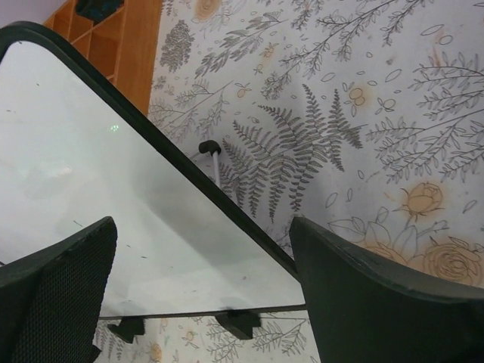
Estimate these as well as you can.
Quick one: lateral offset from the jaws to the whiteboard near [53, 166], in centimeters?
left: 7.9
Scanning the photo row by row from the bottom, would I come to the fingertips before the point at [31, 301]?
no
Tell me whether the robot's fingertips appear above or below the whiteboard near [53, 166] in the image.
below
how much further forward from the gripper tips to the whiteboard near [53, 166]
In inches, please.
1.3
